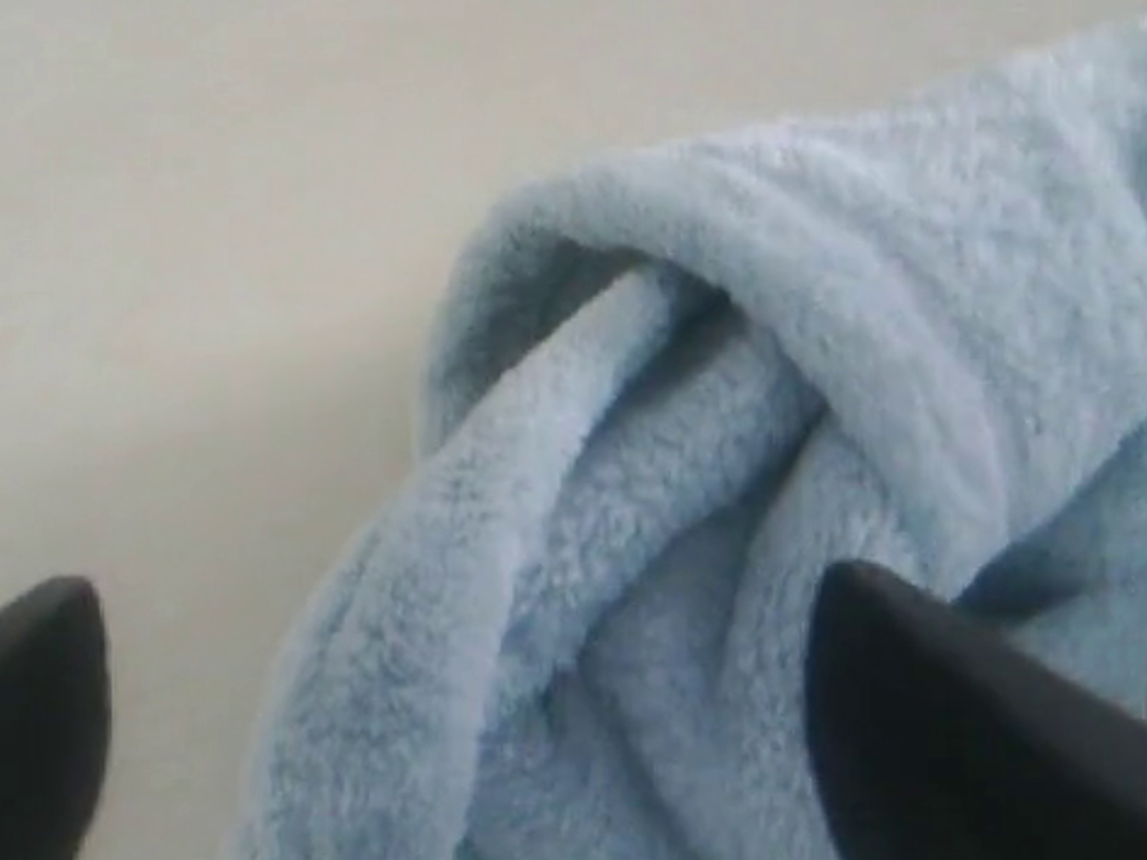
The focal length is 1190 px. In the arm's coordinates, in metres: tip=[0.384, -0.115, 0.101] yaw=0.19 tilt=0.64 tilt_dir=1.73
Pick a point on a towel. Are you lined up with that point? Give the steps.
Towel: pixel (924, 338)
Spot straight below the gripper: (465, 717)
Error right in the image ~ 0.064 m
Error up in the image ~ 0.051 m
Image right, in the arm's axes = (cos(yaw), sin(yaw)) = (cos(0.19), sin(0.19)) = (0.982, 0.189)
Image up, in the arm's axes = (-sin(yaw), cos(yaw)) = (-0.189, 0.982)
Move = error right * image right + error up * image up = 0.064 * (0.982, 0.189) + 0.051 * (-0.189, 0.982) = (0.053, 0.062) m
Target = tip + move = (0.384, -0.115) + (0.053, 0.062) = (0.437, -0.053) m
Distance to move = sqrt(0.053**2 + 0.062**2) = 0.082 m
Lined up (within 0.02 m)? 0.082 >= 0.02, so no
